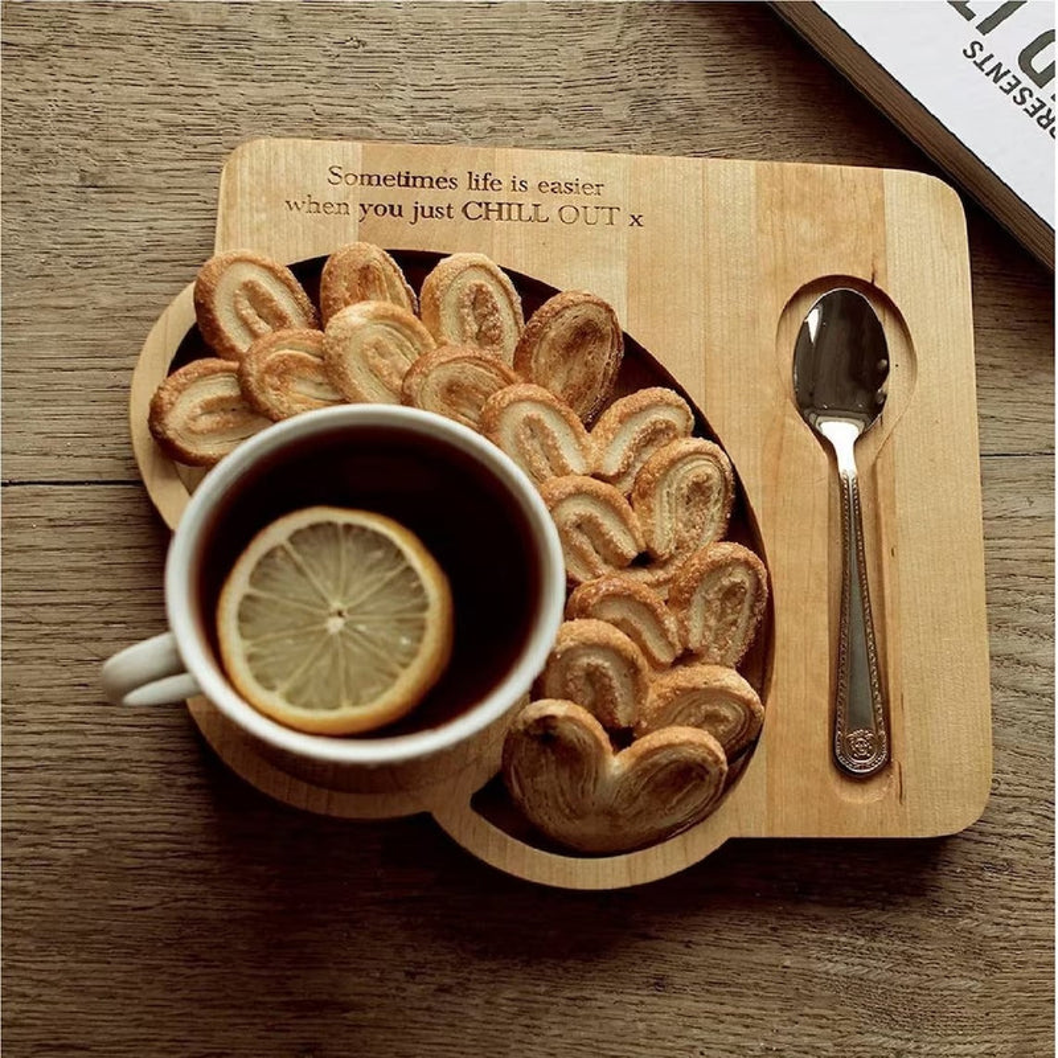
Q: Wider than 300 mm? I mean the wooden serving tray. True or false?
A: False.
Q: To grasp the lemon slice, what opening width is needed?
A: 55 mm.
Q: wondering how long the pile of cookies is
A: 194 mm.
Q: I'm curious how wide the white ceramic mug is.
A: 92 mm.
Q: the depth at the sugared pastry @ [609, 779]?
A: 490 mm.
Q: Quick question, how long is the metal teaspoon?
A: 142 mm.
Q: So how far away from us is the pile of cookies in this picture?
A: 497 mm.
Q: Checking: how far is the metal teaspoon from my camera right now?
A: 528 mm.
